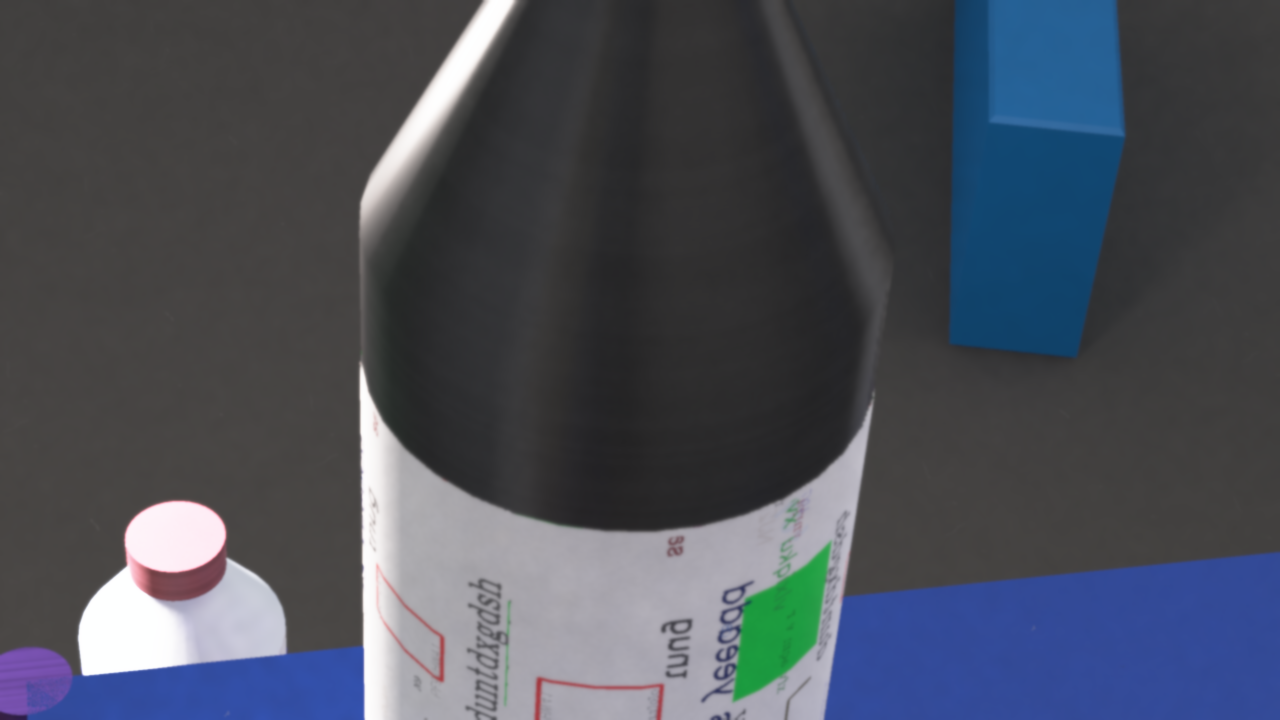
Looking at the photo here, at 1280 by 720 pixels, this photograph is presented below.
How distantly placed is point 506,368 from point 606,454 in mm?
16

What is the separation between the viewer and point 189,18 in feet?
7.835

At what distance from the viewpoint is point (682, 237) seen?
31.4 cm

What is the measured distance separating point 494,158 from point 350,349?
5.778 feet

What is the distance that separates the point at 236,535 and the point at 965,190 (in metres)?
0.636

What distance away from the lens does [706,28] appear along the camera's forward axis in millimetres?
309

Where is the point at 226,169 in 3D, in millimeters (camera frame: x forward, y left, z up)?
(2227, 344, 158)

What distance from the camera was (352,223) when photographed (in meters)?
2.183

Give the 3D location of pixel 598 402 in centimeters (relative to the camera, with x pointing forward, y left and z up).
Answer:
(31.9, 0.5, -0.5)

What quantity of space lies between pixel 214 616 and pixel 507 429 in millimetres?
516

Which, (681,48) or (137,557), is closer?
(681,48)

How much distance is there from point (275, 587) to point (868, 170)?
1568 millimetres

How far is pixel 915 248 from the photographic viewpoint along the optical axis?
220.1cm

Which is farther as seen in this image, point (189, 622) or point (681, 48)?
point (189, 622)

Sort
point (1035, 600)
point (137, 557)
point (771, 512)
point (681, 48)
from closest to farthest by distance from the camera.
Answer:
point (681, 48)
point (771, 512)
point (1035, 600)
point (137, 557)

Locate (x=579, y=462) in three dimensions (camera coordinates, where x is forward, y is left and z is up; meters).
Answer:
(0.326, 0.007, -0.012)

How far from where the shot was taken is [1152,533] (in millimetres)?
1965

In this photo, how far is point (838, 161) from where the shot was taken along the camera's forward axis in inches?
12.93

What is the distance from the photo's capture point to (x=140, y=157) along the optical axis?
2.232 metres

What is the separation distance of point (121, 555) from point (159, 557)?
1.100 meters

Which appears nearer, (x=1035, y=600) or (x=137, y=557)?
(x=1035, y=600)

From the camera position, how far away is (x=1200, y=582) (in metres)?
0.519

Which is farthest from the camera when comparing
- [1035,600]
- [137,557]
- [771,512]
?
[137,557]
